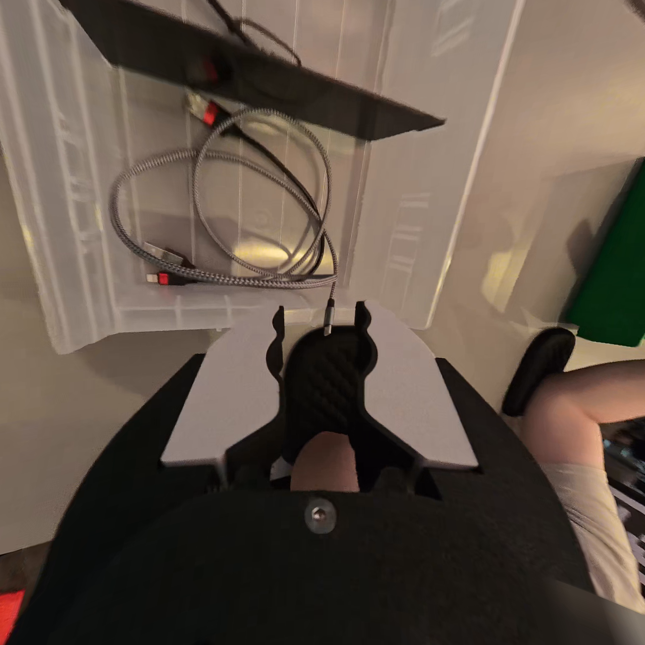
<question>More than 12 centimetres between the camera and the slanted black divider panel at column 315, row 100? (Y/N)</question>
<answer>Y</answer>
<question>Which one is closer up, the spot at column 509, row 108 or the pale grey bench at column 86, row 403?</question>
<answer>The nearer one is the pale grey bench at column 86, row 403.</answer>
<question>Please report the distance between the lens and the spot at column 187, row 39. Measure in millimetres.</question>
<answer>The depth is 124 millimetres.</answer>
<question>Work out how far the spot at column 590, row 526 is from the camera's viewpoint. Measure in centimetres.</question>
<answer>Its depth is about 39.4 centimetres.</answer>
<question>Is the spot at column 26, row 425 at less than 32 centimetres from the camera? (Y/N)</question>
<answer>Y</answer>
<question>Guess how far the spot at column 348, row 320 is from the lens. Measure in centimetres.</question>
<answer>I'd say 23.6 centimetres.</answer>
